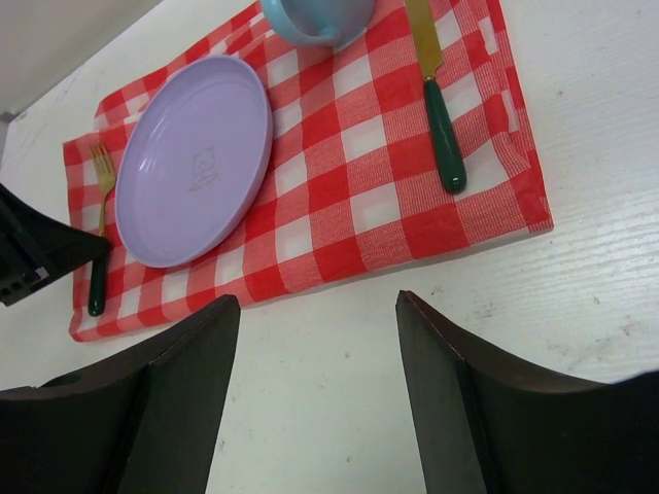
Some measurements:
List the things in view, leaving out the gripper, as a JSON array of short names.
["purple plate", "fork", "knife", "light blue mug", "red and white checkered cloth", "white table surface"]

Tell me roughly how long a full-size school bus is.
A full-size school bus is roughly 12 metres (about 40 feet) long.

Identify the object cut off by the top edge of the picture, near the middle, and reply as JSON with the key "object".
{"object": "light blue mug"}

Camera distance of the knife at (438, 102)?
~250 mm

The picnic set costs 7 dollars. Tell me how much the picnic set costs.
7 dollars

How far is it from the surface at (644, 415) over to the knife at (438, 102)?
~242 mm

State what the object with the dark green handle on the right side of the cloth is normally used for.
It is normally used for cutting or spreading food.

